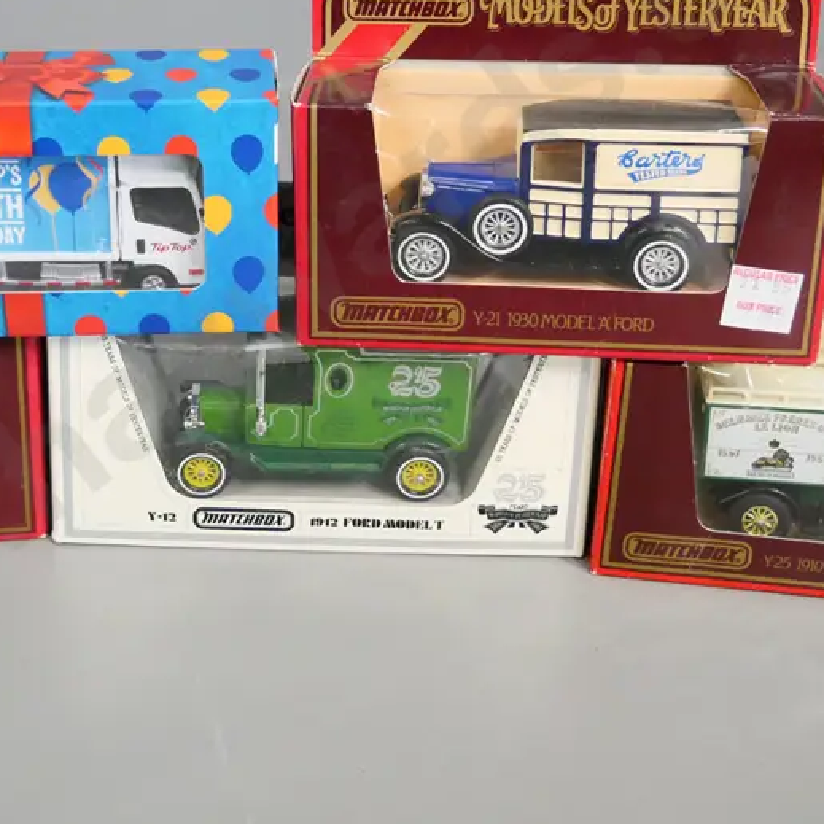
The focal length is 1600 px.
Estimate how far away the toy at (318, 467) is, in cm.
50.2
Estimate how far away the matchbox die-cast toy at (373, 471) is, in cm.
50.2
